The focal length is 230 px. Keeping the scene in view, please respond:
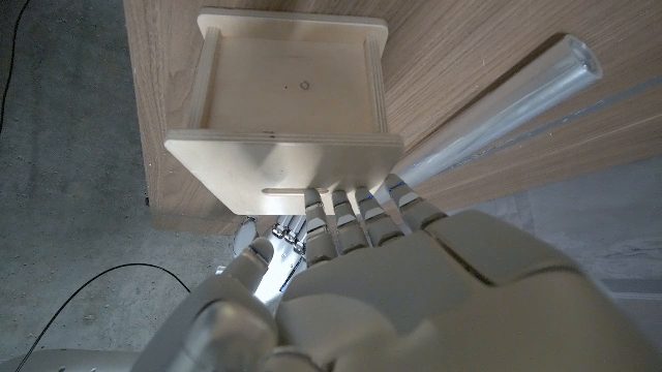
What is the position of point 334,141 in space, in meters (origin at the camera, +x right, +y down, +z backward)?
(0.004, -0.023, -0.115)

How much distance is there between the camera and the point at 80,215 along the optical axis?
69.5 cm

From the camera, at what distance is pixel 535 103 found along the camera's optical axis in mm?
217

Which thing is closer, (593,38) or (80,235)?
(593,38)

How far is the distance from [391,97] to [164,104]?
0.865 feet

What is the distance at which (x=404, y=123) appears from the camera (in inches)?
11.99

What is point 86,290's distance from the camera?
665mm

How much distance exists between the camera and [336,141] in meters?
0.115

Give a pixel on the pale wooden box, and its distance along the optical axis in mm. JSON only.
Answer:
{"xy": [290, 103], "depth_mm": 156}

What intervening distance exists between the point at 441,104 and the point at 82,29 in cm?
118.9

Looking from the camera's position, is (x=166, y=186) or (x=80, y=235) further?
(x=80, y=235)

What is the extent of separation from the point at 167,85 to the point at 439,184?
19.17 inches

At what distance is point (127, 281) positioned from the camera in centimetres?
72.0

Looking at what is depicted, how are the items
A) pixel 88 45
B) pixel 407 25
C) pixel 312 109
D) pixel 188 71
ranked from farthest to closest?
pixel 88 45 > pixel 188 71 > pixel 407 25 > pixel 312 109

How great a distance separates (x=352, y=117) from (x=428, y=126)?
0.201 m

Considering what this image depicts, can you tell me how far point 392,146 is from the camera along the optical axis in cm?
12.0

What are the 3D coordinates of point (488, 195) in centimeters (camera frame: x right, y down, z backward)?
(39.5, 0.9, -55.9)

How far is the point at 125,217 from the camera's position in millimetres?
755
